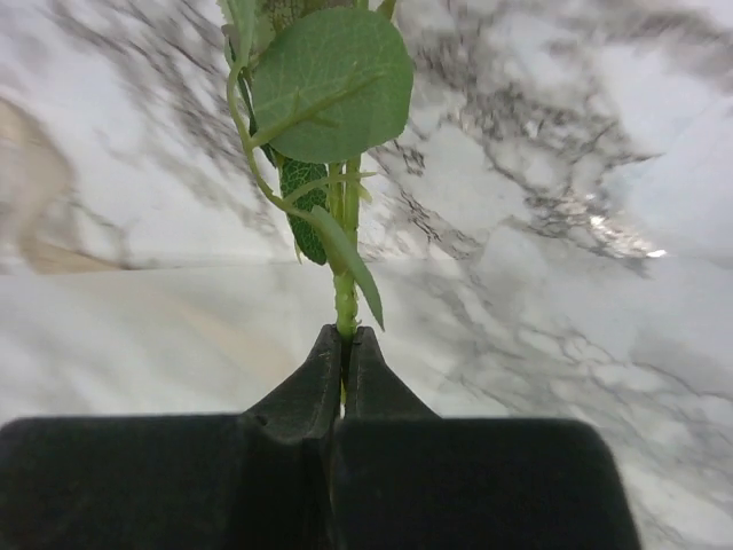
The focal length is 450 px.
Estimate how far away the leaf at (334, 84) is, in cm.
9.7
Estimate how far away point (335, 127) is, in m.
0.10
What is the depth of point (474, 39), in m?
0.21
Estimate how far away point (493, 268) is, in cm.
23.6
